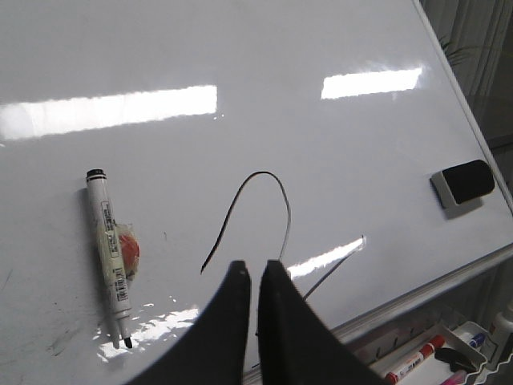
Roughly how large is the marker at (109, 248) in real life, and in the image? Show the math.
True size ≈ 13.8 cm
Edges: (93, 169), (129, 348)
Apparent size = √((129 - 93)² + (348 - 169)²) = 183 px
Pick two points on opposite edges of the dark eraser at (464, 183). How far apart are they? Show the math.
True size ≈ 5.2 cm
Edges: (457, 165), (470, 199)
Apparent size = √((470 - 457)² + (199 - 165)²) = 36 px
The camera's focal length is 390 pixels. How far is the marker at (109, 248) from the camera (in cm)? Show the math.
Distance = focal length × true size / apparent size = 390 × 13.8 / 183 = 29.4 cm
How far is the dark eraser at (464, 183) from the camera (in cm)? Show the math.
Distance = focal length × true size / apparent size = 390 × 5.2 / 36 = 56.3 cm
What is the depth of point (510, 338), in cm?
61.9
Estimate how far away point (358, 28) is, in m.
0.602
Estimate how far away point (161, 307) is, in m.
0.324
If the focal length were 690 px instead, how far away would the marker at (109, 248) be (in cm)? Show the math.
Distance = focal length × true size / apparent size = 690 × 13.8 / 183 = 52.0 cm
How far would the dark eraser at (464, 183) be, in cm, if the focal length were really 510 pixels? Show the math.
Distance = focal length × true size / apparent size = 510 × 5.2 / 36 = 73.7 cm
